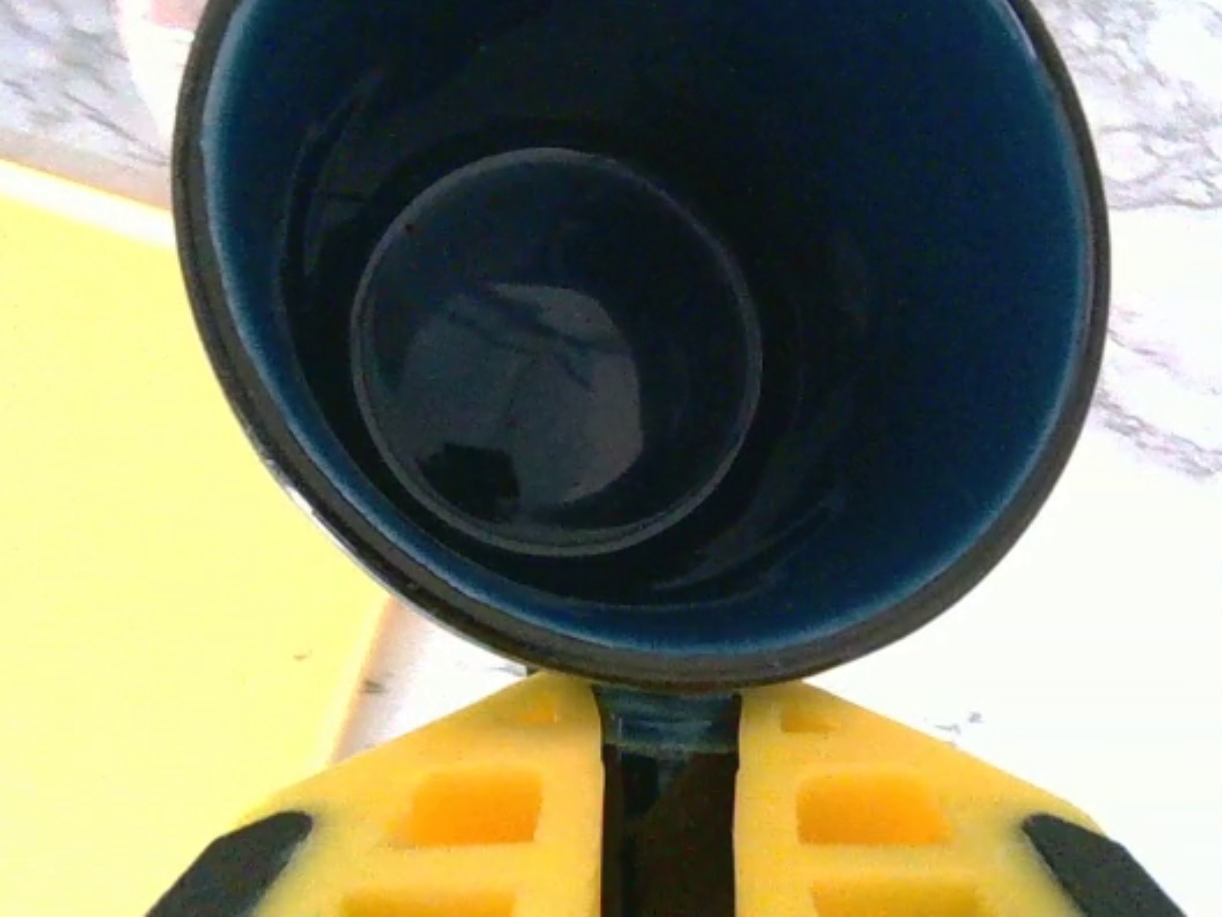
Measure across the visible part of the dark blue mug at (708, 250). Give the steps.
Real size ≈ 8.3 cm
Endpoints: (181, 250), (1105, 250)
Apparent size = 1105 − 181 = 924 px
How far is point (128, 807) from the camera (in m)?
0.221
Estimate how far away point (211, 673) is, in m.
0.228
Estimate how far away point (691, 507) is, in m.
0.145
